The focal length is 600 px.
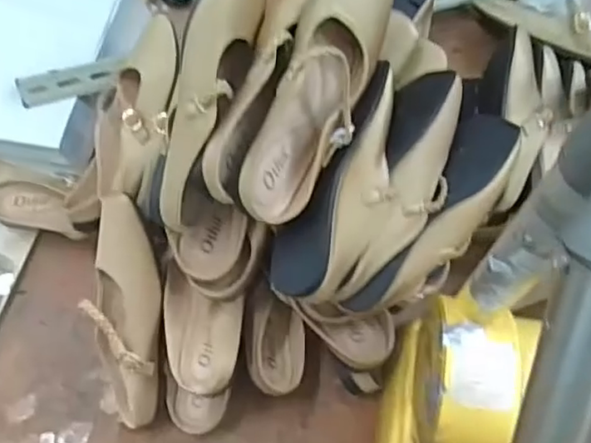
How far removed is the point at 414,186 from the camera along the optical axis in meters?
0.50

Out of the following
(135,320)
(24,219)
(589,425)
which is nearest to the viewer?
(589,425)

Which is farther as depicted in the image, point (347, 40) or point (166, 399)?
point (166, 399)

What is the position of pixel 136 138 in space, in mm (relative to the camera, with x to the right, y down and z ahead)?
(-164, -86, 613)

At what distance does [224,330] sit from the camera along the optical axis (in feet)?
1.77

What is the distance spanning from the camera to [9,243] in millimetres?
680

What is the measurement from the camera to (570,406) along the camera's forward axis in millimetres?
237

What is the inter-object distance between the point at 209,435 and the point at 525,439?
0.41m

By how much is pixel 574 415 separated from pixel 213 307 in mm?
368

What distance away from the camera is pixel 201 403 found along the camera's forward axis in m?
0.60

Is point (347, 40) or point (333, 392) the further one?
point (333, 392)

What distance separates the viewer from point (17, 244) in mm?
679

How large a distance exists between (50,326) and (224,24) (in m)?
0.39

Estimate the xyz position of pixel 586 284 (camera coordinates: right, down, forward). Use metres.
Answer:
(0.107, 0.023, 0.223)

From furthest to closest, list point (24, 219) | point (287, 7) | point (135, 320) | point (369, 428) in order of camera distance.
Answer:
point (24, 219) → point (369, 428) → point (135, 320) → point (287, 7)

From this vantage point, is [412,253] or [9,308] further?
[9,308]

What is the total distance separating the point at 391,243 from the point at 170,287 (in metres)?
0.20

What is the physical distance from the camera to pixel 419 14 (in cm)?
74.2

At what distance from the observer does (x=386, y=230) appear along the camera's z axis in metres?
0.49

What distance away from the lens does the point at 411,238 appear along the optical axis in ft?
1.65

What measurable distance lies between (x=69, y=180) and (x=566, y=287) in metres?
0.59

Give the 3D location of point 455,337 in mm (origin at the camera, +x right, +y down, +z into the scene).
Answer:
(115, 83, 431)

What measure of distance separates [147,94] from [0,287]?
274 mm
